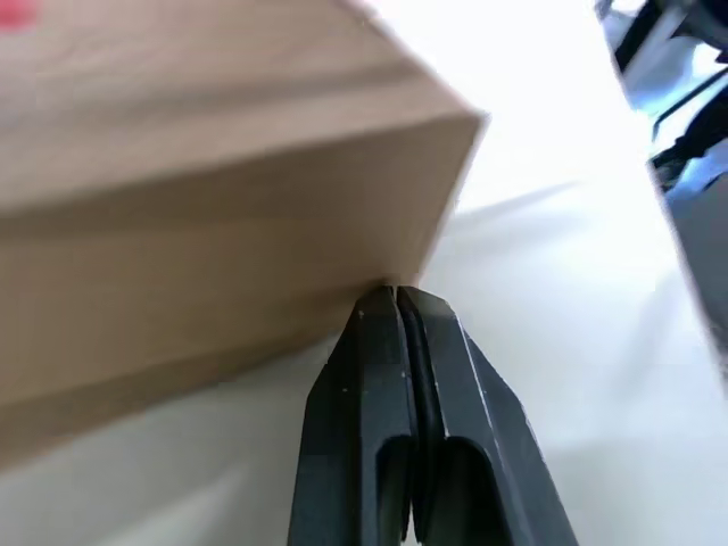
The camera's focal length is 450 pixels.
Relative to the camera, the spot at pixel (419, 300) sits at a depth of 8.0 centimetres.
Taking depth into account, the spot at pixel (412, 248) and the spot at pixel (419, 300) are 1.3 centimetres apart.
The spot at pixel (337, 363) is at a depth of 7.2 centimetres.
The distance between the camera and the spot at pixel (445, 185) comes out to 7.9 centimetres.
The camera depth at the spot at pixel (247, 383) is 9.0 centimetres.
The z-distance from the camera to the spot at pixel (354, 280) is 8.5 centimetres.
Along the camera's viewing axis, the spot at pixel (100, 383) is 7.7 centimetres out.
